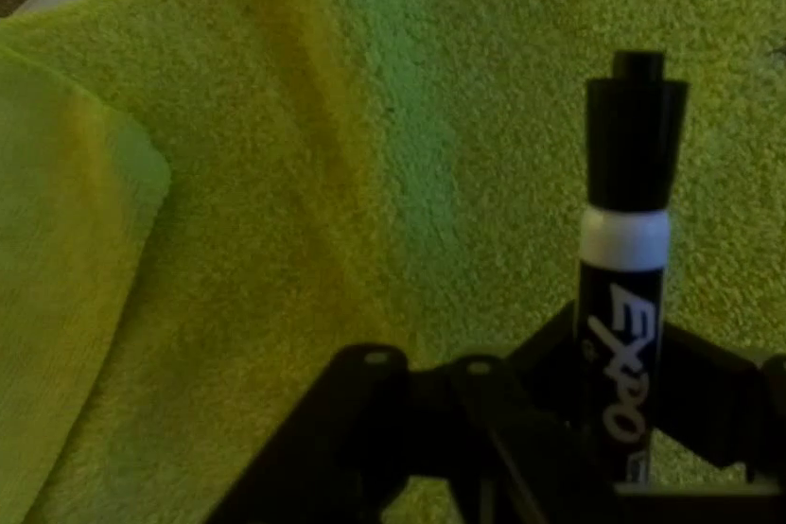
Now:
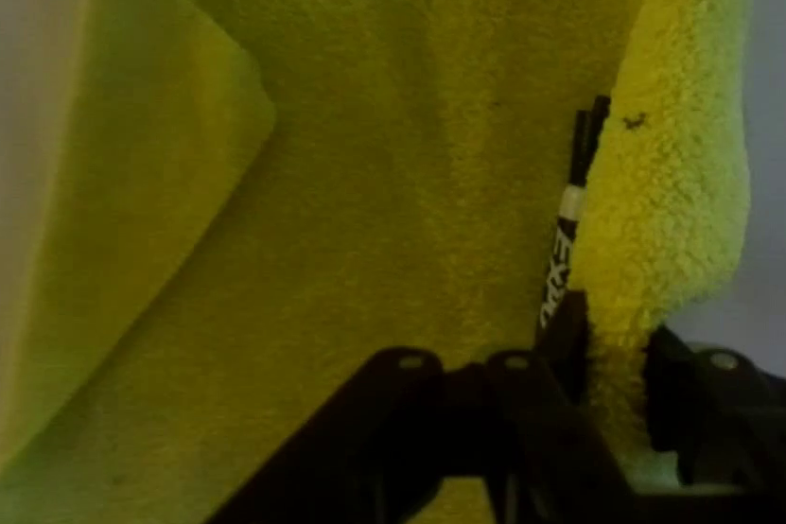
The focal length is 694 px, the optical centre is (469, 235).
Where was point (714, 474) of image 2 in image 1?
on the gripper
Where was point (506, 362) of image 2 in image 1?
on the gripper
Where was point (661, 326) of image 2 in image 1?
on the gripper
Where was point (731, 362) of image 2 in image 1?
on the gripper
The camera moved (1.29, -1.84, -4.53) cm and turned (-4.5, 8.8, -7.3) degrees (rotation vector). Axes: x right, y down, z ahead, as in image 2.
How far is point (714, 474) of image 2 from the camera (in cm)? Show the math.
In image 1: it moves with the camera, so can't triangulate
Depth ≈ 10.2 cm
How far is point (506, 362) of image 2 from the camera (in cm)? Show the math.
In image 1: it moves with the camera, so can't triangulate
Depth ≈ 12.3 cm
